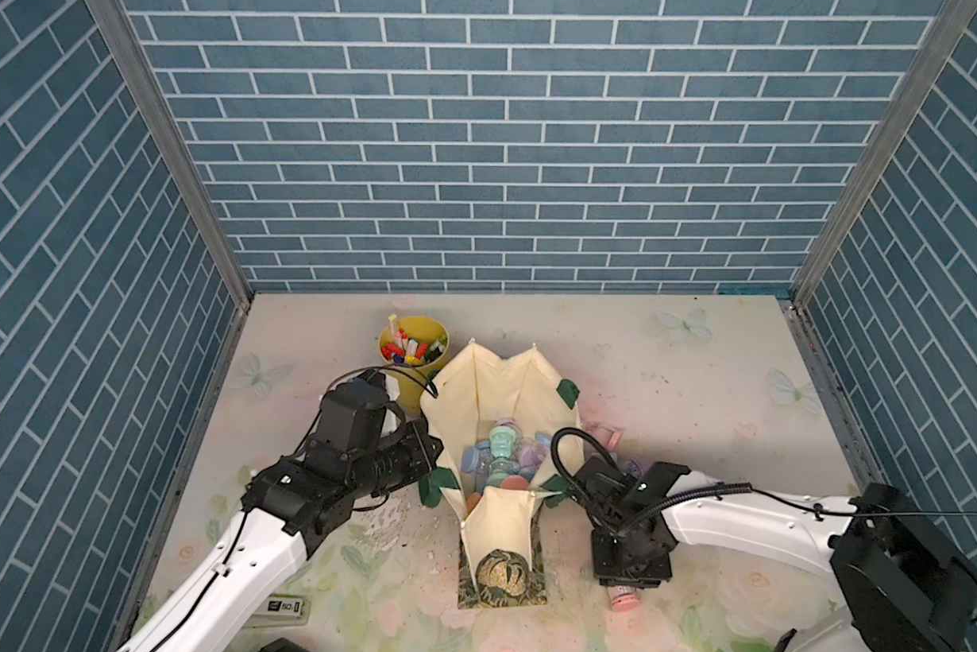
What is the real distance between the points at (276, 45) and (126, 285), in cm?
42.8
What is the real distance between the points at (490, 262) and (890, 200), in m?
0.72
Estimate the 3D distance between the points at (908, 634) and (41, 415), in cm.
91.8
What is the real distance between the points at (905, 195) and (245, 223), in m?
1.17
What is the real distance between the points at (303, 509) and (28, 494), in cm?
42.1
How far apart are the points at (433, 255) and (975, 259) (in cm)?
89.0
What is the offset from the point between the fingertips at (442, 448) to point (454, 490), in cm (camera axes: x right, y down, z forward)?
2.0, 4.6, -4.7
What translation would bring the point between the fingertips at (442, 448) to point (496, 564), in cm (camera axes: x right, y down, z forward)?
7.1, 17.0, 3.9
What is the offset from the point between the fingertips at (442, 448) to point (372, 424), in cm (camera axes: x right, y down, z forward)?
-5.4, -5.6, -18.4
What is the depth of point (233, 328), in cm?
123.0
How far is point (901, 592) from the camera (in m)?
0.45
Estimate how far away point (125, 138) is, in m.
0.88
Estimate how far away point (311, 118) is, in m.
0.97
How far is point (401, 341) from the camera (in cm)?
98.3
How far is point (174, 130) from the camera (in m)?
0.97
